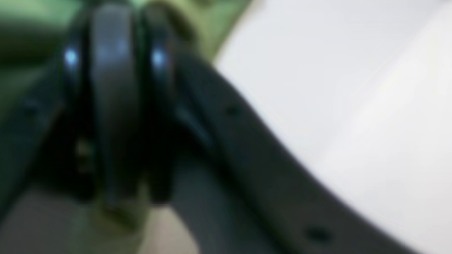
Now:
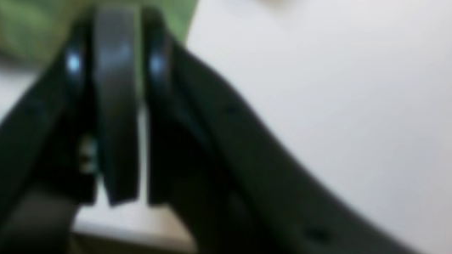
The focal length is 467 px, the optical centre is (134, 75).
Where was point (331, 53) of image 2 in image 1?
out of view
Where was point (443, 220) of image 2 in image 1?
out of view
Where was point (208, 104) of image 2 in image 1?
on the gripper
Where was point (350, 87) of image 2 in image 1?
out of view
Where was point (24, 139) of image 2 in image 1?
on the gripper
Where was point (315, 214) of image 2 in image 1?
on the gripper
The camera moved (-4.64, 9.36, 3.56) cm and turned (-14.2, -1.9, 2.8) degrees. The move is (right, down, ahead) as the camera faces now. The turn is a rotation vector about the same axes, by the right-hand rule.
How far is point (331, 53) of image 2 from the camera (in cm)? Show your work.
Same point in image 1: out of view, so can't triangulate
Estimated depth ≈ 19.7 cm
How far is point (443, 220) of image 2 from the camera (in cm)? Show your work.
Same point in image 1: out of view, so can't triangulate
Estimated depth ≈ 22.5 cm
